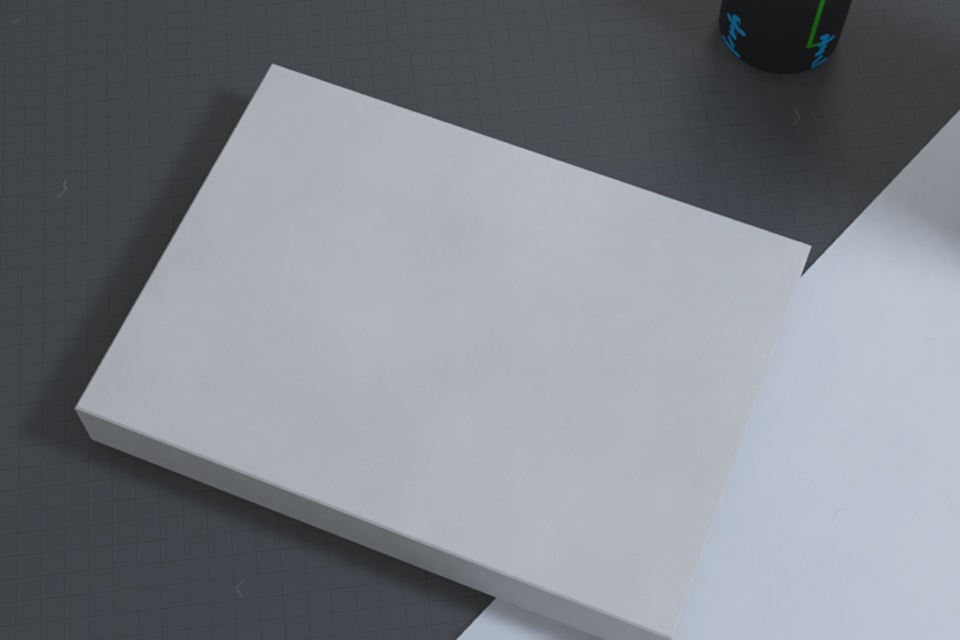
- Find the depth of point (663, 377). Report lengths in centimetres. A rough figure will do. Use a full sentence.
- Point (663, 377) lies at roughly 58 cm from the camera.
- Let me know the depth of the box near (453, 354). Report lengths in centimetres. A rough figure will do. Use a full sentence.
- Seen from the camera, the box near (453, 354) lies at a depth of 58 cm.
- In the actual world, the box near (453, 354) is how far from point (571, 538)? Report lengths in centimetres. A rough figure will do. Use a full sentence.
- Taking depth into account, the box near (453, 354) and point (571, 538) are 8 cm apart.
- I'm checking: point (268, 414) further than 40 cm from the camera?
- Yes
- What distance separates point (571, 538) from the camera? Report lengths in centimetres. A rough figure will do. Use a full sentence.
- The range from the camera to point (571, 538) is 55 cm.
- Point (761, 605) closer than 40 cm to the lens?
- No
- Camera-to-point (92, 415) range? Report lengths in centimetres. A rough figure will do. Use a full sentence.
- The estimated depth of point (92, 415) from the camera is 57 cm.
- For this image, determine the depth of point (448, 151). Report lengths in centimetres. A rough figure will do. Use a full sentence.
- In this image, the depth of point (448, 151) is roughly 62 cm.
